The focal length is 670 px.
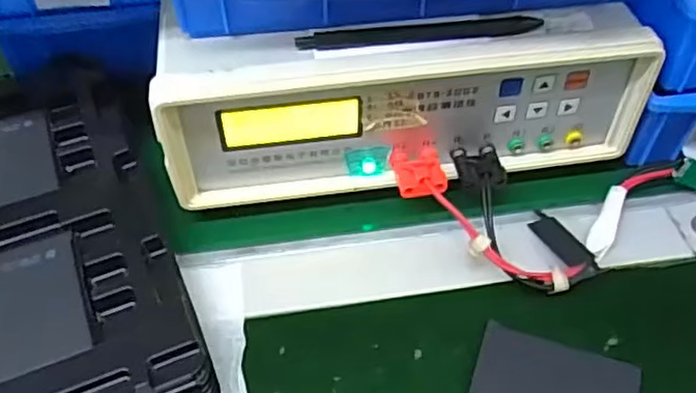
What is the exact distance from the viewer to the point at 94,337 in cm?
32.4

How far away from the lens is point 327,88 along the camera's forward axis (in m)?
0.366

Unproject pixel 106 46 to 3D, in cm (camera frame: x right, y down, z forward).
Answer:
(-17.2, -10.7, 47.5)

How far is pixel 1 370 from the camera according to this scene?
12.20 inches

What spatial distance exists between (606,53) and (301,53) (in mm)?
169

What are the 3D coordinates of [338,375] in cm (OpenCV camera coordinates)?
(-0.5, 9.5, 35.3)

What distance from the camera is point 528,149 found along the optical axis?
422mm

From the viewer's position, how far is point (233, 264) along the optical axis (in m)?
0.396

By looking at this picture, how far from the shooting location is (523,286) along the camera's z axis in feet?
1.242

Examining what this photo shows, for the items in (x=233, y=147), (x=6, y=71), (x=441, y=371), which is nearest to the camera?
(x=441, y=371)

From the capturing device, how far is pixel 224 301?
0.378m

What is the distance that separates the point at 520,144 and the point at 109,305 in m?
0.259

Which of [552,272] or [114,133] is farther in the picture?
[114,133]

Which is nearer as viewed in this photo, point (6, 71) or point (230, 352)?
point (230, 352)

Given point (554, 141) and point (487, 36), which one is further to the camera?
point (554, 141)

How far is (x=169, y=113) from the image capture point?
0.357 meters

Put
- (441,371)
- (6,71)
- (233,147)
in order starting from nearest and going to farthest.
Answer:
(441,371)
(233,147)
(6,71)

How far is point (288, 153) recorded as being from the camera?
15.67 inches

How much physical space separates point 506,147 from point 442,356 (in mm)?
141

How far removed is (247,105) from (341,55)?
59 mm

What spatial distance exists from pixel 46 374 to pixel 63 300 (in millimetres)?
40

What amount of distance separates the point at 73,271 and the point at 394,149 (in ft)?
0.639

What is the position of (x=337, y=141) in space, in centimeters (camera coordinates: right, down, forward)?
(-0.6, -3.3, 39.7)
